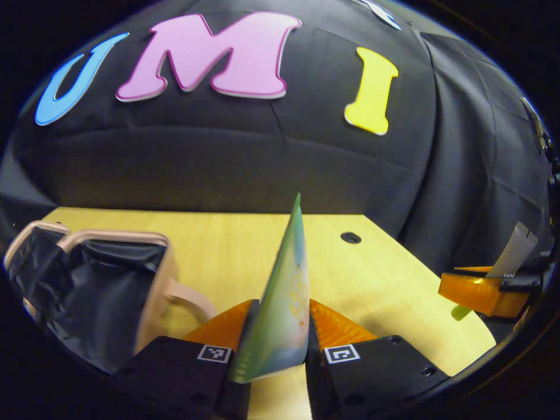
Depth-wise, how much farther is the surface at (x=239, y=210) than the surface at (x=141, y=123) (mm)? Roughly is fine.
=> 182
Depth-wise, how much farther is the surface at (x=217, y=105) than the surface at (x=159, y=262) (mm)? Roughly is fine.
=> 71
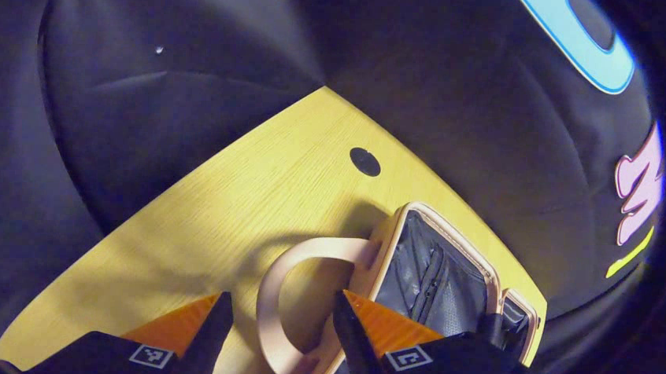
Depth-wise, how much farther is the surface at (x=361, y=216) than the surface at (x=175, y=241) (mm)? Roughly is fine.
=> 126
Depth-wise, how much farther is the surface at (x=401, y=64) than the surface at (x=166, y=265) (mm)? Roughly is fine.
=> 136
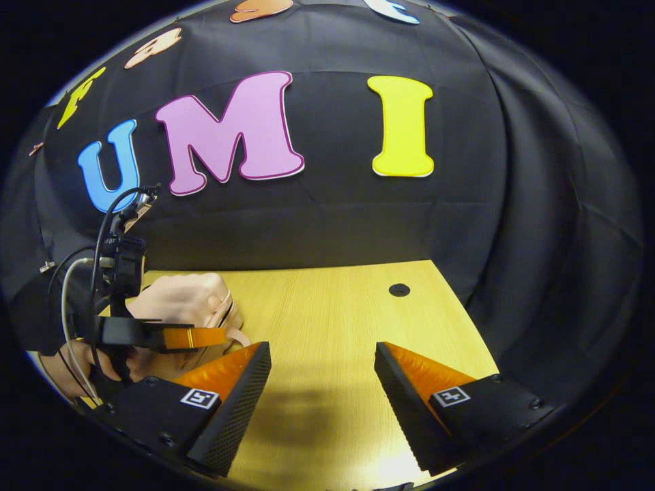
Depth-wise, how much farther is the surface at (x=273, y=256) than the surface at (x=434, y=291) (mm)? Roughly is fine.
=> 125
